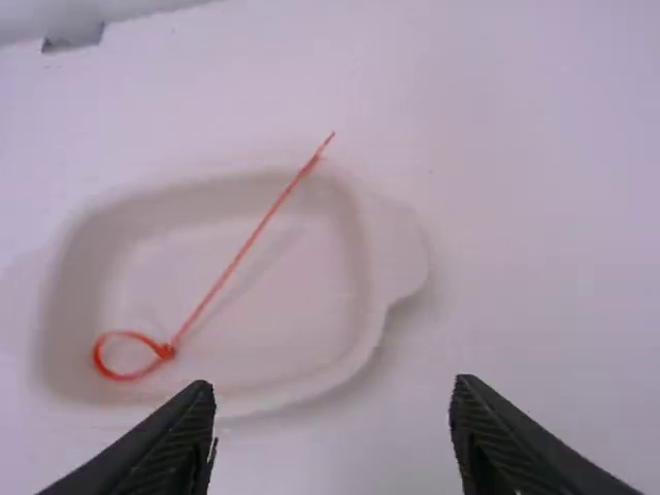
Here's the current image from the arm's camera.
<question>Of the point at 20,415 and the point at 616,376, which has the smaller depth?</question>
<answer>the point at 616,376</answer>
<question>Of the point at 400,283 and the point at 369,183, which has the smaller depth?</question>
<answer>the point at 400,283</answer>
<question>Of the point at 628,363 and the point at 235,237, which has the smaller depth?</question>
<answer>the point at 628,363</answer>
<question>Depth estimate for the point at 271,286, please.</question>
<answer>24.9 cm</answer>
